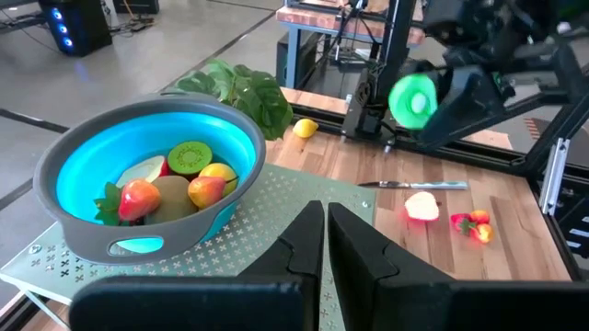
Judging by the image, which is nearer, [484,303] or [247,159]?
[484,303]

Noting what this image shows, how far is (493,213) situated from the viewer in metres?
0.57

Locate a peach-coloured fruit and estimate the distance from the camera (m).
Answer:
[136, 195], 0.246 m

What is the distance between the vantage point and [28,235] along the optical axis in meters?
1.41

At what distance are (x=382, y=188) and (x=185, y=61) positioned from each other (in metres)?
3.03

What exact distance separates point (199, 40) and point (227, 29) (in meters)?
0.54

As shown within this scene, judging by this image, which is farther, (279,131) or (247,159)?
(279,131)

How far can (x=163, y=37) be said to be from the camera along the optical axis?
353.5cm

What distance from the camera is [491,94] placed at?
27.2cm

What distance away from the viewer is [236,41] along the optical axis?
356.8 centimetres

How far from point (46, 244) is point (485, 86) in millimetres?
441

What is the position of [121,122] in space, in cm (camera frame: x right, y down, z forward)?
(-19.4, -5.0, 33.0)

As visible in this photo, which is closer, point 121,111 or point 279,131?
point 121,111

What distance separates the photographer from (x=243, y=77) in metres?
0.45

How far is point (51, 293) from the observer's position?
10.03 inches

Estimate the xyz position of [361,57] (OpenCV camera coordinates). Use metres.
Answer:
(0.603, -1.027, 2.762)

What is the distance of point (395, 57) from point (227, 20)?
13.824ft

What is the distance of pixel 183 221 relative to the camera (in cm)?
22.0
